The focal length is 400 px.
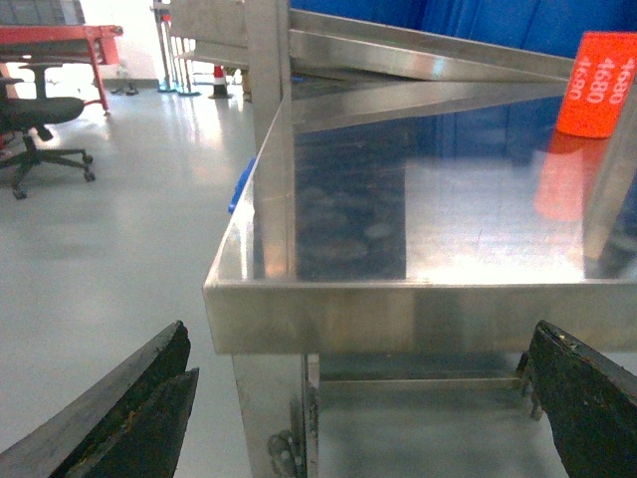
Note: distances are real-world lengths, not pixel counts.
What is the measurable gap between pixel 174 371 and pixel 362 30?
0.71 metres

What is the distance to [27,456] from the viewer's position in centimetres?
6.0

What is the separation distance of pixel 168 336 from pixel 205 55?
71.2cm

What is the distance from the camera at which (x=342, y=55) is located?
65.2cm

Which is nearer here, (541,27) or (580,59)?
(580,59)

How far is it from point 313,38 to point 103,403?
2.213 ft

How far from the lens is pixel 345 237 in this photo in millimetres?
227

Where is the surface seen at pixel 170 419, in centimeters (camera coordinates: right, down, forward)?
(-3.3, 3.6, 8.5)

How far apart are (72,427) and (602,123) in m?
0.45

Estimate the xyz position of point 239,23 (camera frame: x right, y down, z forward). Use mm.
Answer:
(-140, -366, 647)

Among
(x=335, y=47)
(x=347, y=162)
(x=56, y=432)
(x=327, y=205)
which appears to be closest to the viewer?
(x=56, y=432)

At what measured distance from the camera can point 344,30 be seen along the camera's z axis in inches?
26.54

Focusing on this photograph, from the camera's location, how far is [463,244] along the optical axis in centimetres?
22.0

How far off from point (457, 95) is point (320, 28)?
0.27 meters

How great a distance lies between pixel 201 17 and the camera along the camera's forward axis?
0.64 metres

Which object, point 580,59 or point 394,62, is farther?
point 394,62

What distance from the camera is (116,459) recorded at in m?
0.07

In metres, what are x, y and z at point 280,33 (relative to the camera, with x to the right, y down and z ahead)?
(-0.071, -0.335, 0.619)

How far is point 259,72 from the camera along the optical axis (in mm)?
646

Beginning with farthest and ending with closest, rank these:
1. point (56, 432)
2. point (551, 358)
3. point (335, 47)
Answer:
1. point (335, 47)
2. point (551, 358)
3. point (56, 432)

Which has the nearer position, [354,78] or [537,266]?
[537,266]

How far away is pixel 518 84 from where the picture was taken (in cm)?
67.9

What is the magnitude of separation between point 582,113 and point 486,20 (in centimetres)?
44.4
